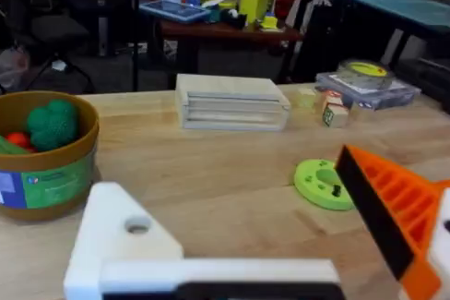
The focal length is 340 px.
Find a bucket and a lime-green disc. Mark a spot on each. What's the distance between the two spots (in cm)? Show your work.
Bucket: at (34, 185), depth ≈ 33.1 cm
Lime-green disc: at (317, 182), depth ≈ 45.0 cm
Offset across the image ≈ 32.7 cm
Depth offset = 45.0 − 33.1 = 11.9 cm
Straight-line distance = √(offset across the image² + depth offset²) = √(32.7² + 11.9²) = 34.8 cm
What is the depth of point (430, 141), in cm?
61.6
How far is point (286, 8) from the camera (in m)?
3.355
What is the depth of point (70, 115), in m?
0.390
